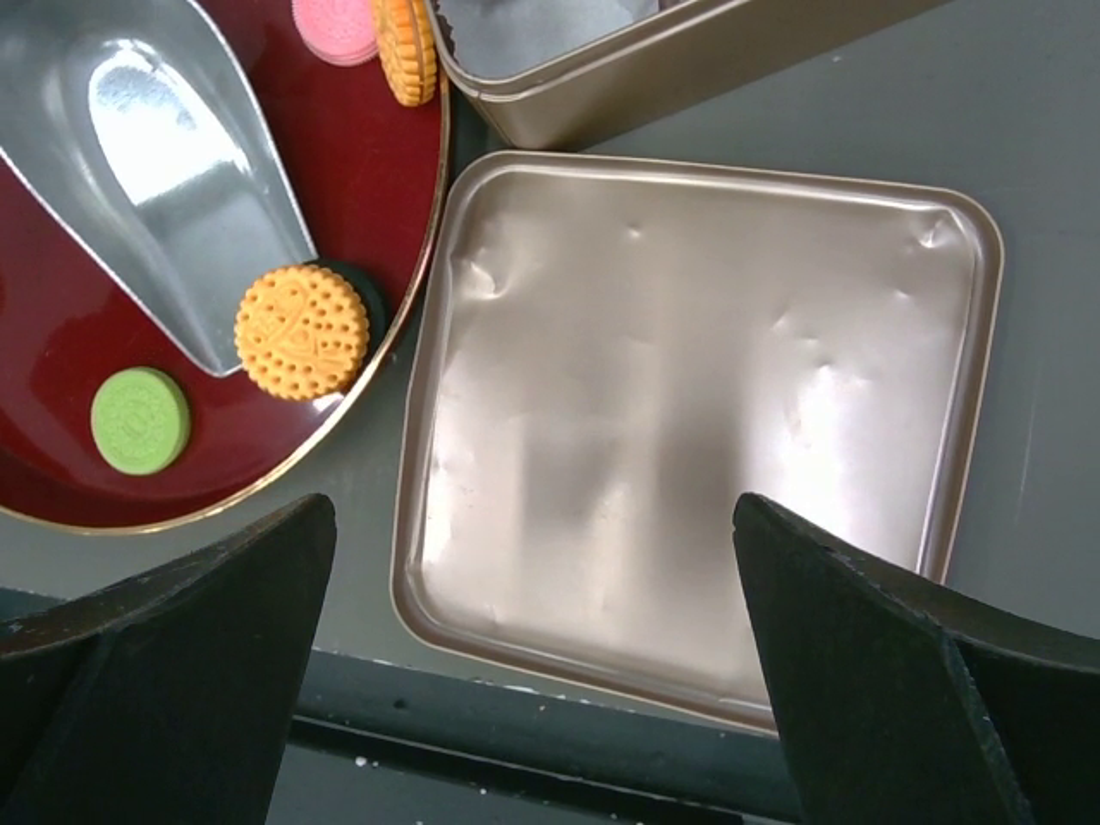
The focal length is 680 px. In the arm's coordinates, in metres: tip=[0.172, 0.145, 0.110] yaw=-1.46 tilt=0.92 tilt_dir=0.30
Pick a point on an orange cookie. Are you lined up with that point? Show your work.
Orange cookie: at (303, 327)
Going straight down, the gripper lands at: (603, 481)
Error right in the picture: about -0.102 m
Error up in the picture: about 0.055 m
Picture right, in the arm's axes = (cos(yaw), sin(yaw)) = (cos(-1.46), sin(-1.46)) = (0.111, -0.994)
Picture up, in the arm's axes = (-sin(yaw), cos(yaw)) = (0.994, 0.111)
Move = error right * picture right + error up * picture up = -0.102 * (0.111, -0.994) + 0.055 * (0.994, 0.111) = (0.043, 0.107) m
Target = tip + move = (0.172, 0.145) + (0.043, 0.107) = (0.215, 0.252) m
Distance to move = sqrt(0.043^2 + 0.107^2) = 0.115 m
Lined up (within 0.02 m)? 0.115 >= 0.02, so no
